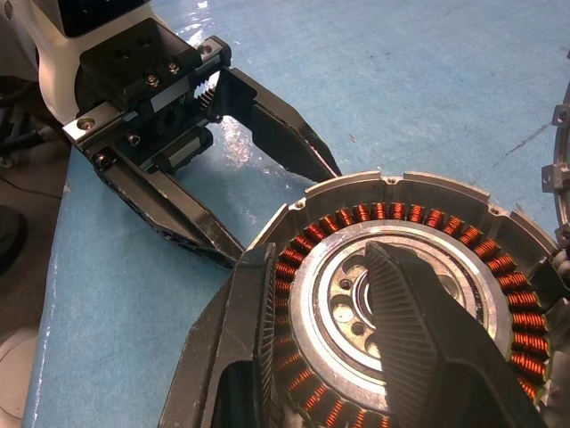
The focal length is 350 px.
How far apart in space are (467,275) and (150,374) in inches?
4.51

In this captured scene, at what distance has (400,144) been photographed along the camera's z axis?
0.602ft

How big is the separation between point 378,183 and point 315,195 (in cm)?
2.3

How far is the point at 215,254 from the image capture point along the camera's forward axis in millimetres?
126

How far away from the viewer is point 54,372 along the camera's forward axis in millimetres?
136

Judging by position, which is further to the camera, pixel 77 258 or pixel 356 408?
pixel 77 258

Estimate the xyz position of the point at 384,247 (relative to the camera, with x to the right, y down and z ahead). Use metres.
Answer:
(0.028, 0.009, 0.096)

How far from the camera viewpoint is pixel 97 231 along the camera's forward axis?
179 mm

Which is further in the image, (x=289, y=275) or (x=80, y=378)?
(x=80, y=378)

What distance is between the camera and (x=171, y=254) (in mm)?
162

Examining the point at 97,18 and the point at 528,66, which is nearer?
the point at 97,18

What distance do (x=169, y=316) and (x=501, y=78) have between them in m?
0.22

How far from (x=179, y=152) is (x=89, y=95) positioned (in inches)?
1.70

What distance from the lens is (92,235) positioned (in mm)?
177

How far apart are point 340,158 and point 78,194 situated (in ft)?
0.49

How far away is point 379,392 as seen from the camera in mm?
85

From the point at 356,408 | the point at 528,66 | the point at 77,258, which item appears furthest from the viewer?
the point at 528,66

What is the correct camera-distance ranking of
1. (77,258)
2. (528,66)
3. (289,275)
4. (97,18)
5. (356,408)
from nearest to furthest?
(356,408) < (289,275) < (97,18) < (77,258) < (528,66)

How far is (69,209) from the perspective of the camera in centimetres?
19.3

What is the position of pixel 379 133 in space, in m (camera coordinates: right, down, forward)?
(0.054, -0.044, 0.191)

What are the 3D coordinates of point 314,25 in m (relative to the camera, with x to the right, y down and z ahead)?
(0.028, -0.155, 0.286)

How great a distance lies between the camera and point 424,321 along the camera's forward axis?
0.213 ft

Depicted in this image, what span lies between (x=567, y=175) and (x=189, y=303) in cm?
13.5
